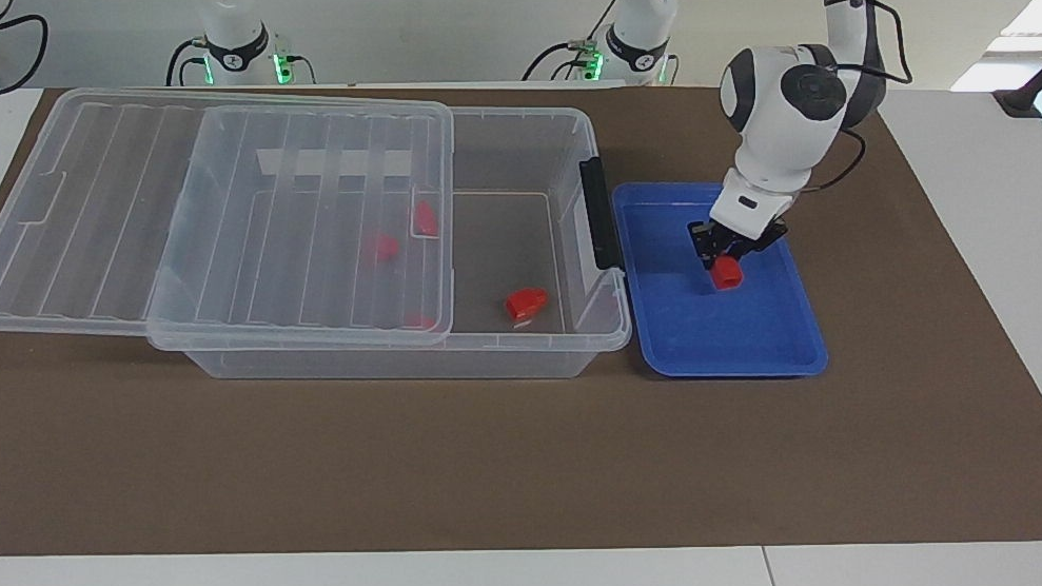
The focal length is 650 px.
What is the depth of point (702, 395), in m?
0.902
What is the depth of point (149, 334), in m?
0.755
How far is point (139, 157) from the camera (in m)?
0.899
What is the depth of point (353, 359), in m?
0.920
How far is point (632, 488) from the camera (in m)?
0.831
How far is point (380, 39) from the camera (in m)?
1.931
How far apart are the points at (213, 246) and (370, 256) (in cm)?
20.1
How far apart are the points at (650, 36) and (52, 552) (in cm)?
125.3
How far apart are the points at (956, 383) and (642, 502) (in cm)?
51.0
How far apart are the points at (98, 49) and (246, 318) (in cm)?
151.7
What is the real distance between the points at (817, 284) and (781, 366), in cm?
18.0
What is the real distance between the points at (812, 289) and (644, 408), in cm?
35.0
